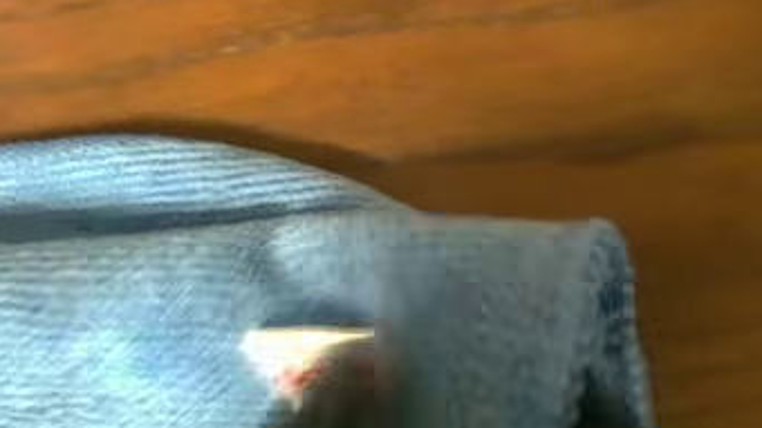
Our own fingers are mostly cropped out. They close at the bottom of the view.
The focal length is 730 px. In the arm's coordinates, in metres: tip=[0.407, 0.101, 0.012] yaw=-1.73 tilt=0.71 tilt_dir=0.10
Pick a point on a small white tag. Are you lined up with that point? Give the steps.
Small white tag: pixel (308, 348)
Where the gripper would land if lowered vertically: (437, 411)
Error right in the image ≈ -0.021 m
Error up in the image ≈ 0.008 m
Image right, in the arm's axes = (cos(yaw), sin(yaw)) = (cos(-1.73), sin(-1.73)) = (-0.159, -0.987)
Image up, in the arm's axes = (-sin(yaw), cos(yaw)) = (0.987, -0.159)
Move = error right * image right + error up * image up = -0.021 * (-0.159, -0.987) + 0.008 * (0.987, -0.159) = (0.011, 0.019) m
Target = tip + move = (0.407, 0.101) + (0.011, 0.019) = (0.418, 0.120) m
Length of the move = sqrt(0.011^2 + 0.019^2) = 0.022 m
Lined up (within 0.02 m)? 0.022 >= 0.02, so no
